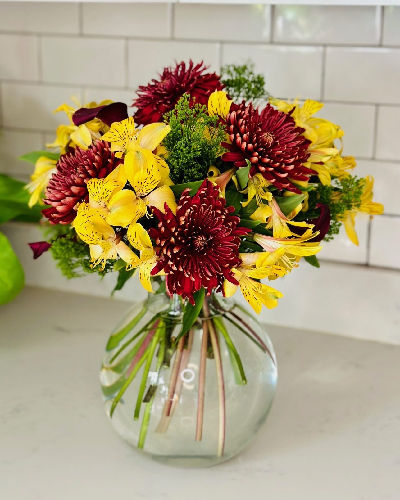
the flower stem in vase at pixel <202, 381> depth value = 92.8 centimeters
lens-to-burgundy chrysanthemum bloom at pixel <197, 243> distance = 78.6 centimeters
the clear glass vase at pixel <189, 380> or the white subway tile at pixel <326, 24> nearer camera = the clear glass vase
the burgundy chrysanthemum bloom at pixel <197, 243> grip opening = 10.9 centimeters
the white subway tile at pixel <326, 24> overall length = 14.2 centimeters
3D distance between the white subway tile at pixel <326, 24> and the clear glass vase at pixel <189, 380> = 53.7 centimeters
